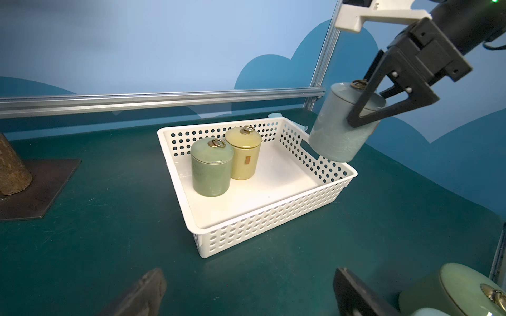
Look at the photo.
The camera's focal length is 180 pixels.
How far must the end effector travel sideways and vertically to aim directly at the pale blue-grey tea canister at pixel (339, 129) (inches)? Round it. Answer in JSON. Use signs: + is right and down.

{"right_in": 5, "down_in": -1}

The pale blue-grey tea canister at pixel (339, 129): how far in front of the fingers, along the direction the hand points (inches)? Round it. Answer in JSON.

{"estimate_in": 7}

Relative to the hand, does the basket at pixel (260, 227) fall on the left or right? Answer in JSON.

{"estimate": "right"}

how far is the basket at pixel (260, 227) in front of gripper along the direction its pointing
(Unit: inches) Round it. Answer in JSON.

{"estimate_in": 6}

